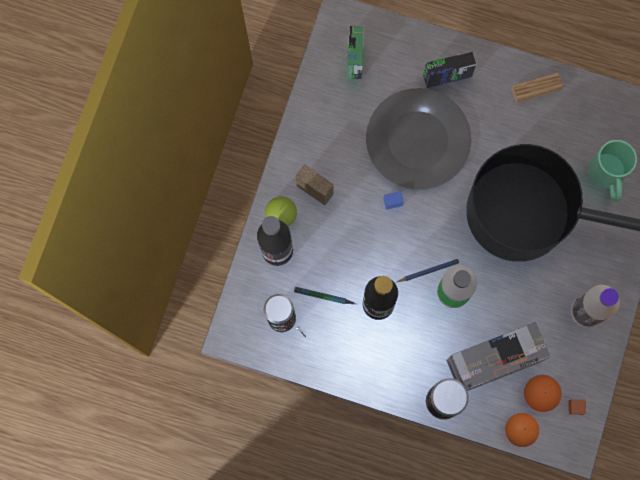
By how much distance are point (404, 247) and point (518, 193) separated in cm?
24.1

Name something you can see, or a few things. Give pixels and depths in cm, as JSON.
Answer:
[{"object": "can", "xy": [280, 313], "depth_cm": 202.6}]

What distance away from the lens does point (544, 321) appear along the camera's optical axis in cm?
215.2

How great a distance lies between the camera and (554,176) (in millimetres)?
2187

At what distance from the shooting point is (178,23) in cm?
205.0

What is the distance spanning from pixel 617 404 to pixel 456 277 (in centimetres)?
90.1

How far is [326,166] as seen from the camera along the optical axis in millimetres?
2216

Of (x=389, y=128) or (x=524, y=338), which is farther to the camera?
(x=389, y=128)

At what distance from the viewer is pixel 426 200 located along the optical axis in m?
2.200

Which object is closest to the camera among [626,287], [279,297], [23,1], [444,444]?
[279,297]

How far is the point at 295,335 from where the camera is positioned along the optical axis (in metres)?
2.152

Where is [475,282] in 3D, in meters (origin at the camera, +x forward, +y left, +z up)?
(2.056, -0.277, -0.076)

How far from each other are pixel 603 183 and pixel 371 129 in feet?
1.474

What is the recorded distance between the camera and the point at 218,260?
2802mm

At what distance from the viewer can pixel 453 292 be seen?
6.716ft

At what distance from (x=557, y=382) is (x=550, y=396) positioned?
0.116 feet

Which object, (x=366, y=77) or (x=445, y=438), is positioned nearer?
(x=366, y=77)

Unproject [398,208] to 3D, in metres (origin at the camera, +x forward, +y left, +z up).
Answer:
(2.198, -0.149, 0.060)
